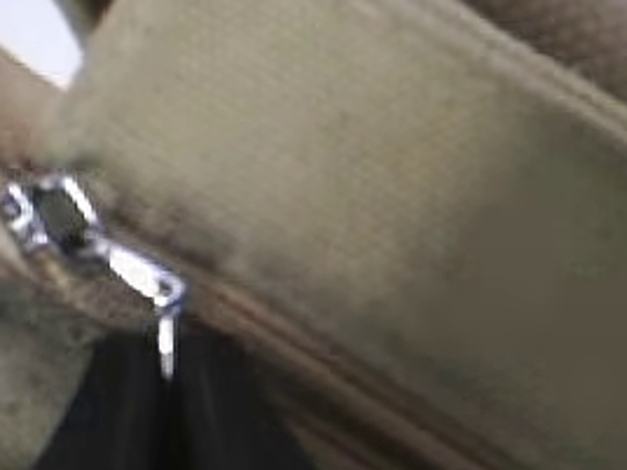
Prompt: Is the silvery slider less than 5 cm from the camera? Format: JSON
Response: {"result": false}

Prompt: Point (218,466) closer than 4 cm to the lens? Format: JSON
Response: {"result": false}

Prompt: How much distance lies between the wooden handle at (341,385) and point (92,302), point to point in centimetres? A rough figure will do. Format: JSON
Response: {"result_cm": null}

